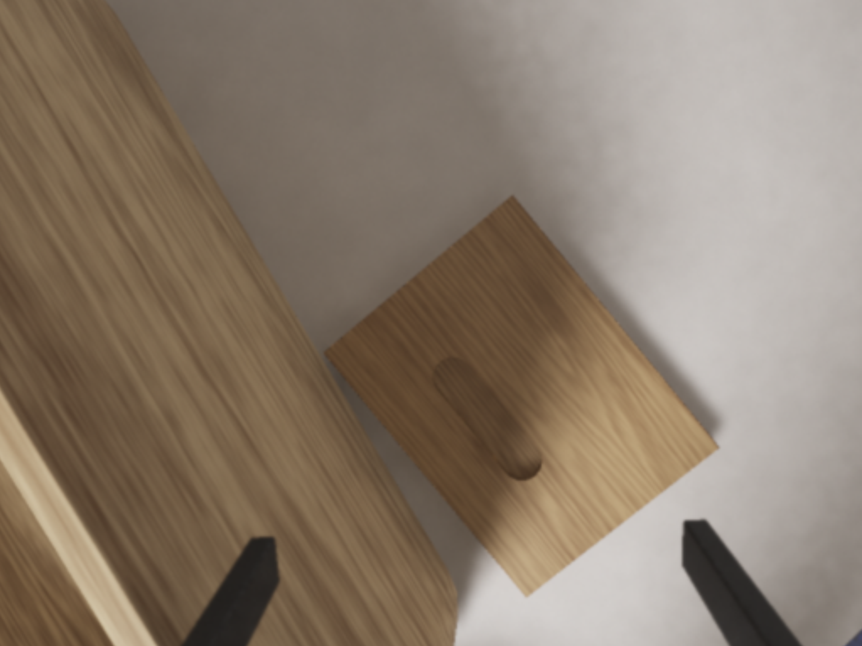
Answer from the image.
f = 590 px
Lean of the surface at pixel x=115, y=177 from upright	0 degrees
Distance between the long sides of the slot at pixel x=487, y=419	19 mm
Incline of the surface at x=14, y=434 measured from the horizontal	1 degree
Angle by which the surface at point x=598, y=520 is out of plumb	90 degrees
